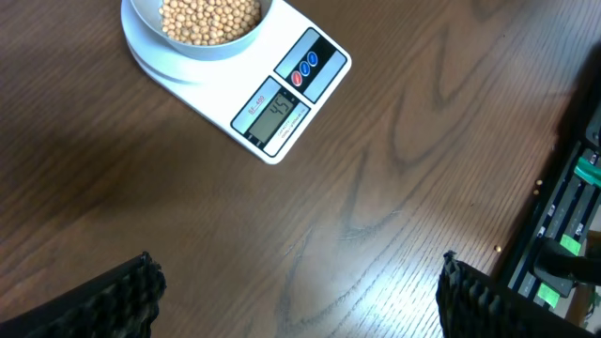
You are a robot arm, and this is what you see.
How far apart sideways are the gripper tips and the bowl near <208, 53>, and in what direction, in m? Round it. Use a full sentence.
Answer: For the fingers to line up with the bowl near <208, 53>, the hand should shift 0.08 m to the left.
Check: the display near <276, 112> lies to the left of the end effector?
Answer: Yes.
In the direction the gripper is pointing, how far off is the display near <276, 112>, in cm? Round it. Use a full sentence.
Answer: The fingertips would draw level with the display near <276, 112> after a forward move of 23 cm.
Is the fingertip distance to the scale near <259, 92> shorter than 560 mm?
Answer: Yes.
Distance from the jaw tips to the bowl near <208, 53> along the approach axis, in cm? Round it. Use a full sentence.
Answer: Moving straight along its axis, the tool tip reaches the level of the bowl near <208, 53> after 20 cm.
